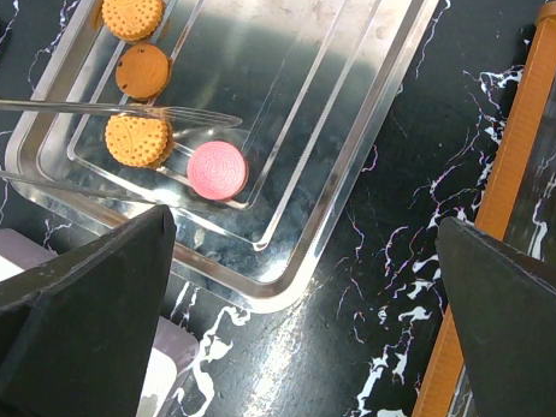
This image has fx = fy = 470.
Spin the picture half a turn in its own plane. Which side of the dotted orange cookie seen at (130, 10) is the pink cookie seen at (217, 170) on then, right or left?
Left.
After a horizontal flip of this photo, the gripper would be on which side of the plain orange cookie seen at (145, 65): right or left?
Left.
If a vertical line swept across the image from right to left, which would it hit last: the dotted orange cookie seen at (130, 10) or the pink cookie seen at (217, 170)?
The dotted orange cookie.
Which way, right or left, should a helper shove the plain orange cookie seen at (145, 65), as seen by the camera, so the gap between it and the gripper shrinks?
Right.
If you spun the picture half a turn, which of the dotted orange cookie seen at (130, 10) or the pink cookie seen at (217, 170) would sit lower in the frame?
The dotted orange cookie.
